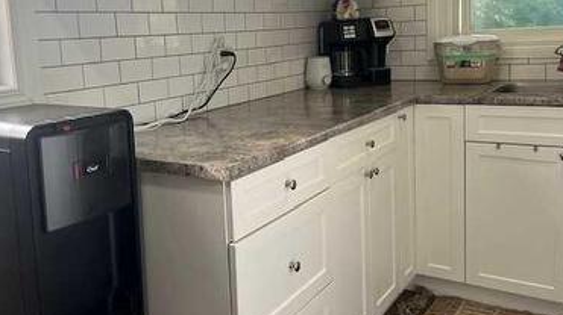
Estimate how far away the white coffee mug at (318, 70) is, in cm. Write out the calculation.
Edges: (318, 55), (318, 90)
Actual size ≈ 18.0 cm
Size in pixels = 90 − 55 = 35 px
Focal length ≈ 560 px
Depth = focal length × actual size / size in pixels = 560 × 18.0 / 35 = 288.0 cm
